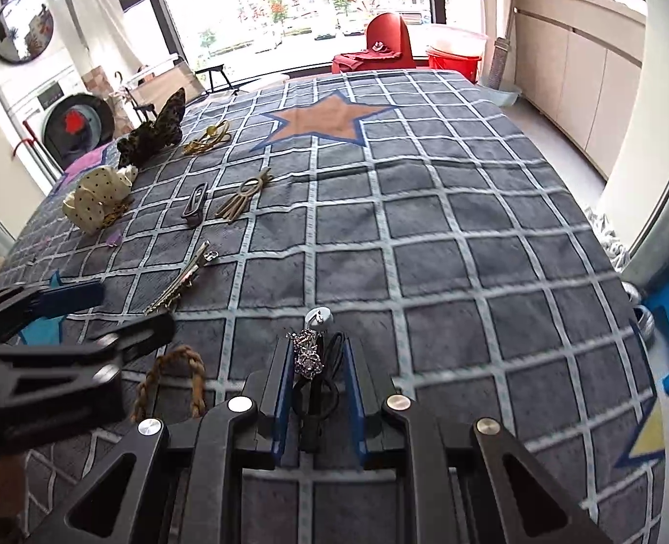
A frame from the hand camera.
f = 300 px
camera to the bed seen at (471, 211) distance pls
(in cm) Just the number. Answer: 17.5
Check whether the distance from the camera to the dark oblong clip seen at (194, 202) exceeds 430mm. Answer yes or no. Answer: no
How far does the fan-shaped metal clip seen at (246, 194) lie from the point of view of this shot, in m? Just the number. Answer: 0.213
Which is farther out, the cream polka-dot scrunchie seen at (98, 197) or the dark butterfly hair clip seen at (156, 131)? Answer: dark butterfly hair clip
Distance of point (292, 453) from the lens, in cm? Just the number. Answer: 10.7
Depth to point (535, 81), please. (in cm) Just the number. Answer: 117.0
